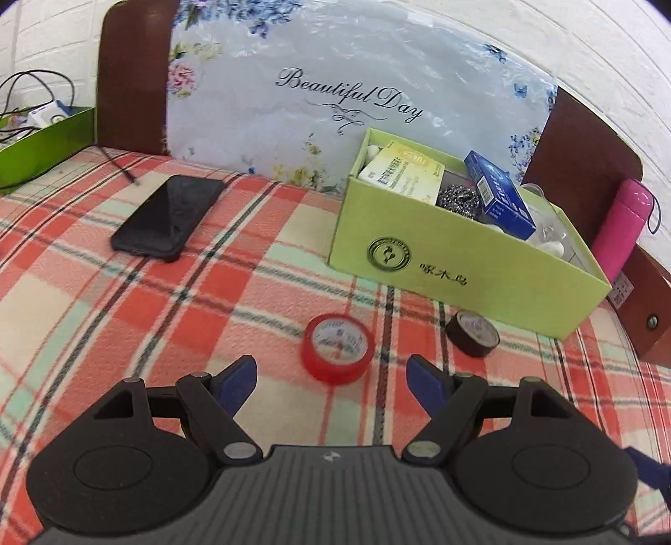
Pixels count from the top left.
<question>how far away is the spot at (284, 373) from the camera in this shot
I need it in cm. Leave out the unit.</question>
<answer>19.0</answer>
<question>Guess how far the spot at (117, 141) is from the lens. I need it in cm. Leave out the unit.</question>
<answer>37.9</answer>
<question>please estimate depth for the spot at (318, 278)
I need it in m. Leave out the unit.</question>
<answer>0.259</answer>
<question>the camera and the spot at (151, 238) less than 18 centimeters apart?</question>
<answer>nope</answer>
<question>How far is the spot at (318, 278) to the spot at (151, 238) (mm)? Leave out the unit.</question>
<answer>151</answer>
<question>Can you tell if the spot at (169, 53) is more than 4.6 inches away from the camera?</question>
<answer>yep</answer>
